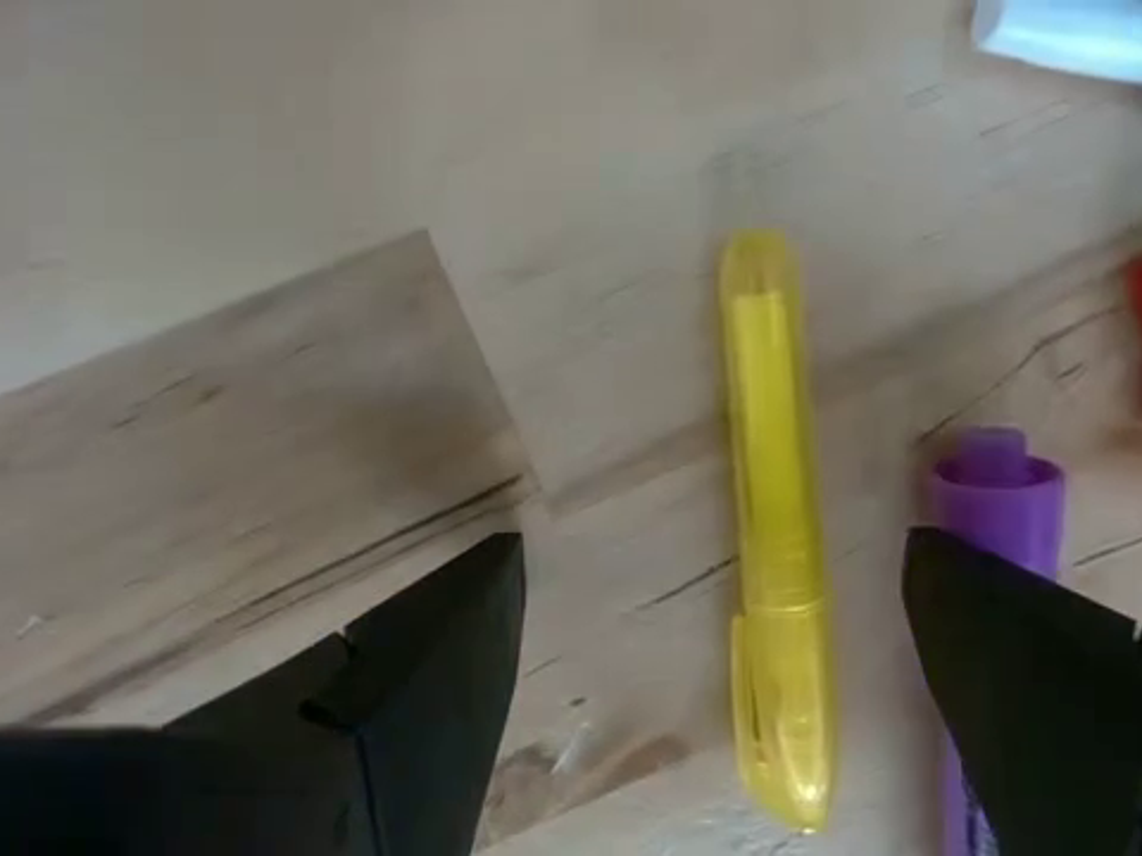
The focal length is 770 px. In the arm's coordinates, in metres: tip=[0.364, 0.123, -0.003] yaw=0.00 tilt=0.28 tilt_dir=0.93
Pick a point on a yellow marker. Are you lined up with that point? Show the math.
Yellow marker: at (774, 510)
Spot straight below the gripper: (716, 545)
Gap right in the image ≈ 0.007 m
Gap up in the image ≈ 0.006 m
Image right, in the arm's axes = (cos(yaw), sin(yaw)) = (cos(0.00), sin(0.00)) = (1.000, 0.000)
Image up, in the arm's axes = (-sin(yaw), cos(yaw)) = (0.000, 1.000)
Move = gap right * image right + gap up * image up = 0.007 * (1.000, 0.000) + 0.006 * (0.000, 1.000) = (0.007, 0.006) m
Target = tip + move = (0.364, 0.123) + (0.007, 0.006) = (0.371, 0.129) m
Distance to move = sqrt(0.007^2 + 0.006^2) = 0.009 m
Lined up (within 0.02 m)? 0.009 < 0.02, so yes
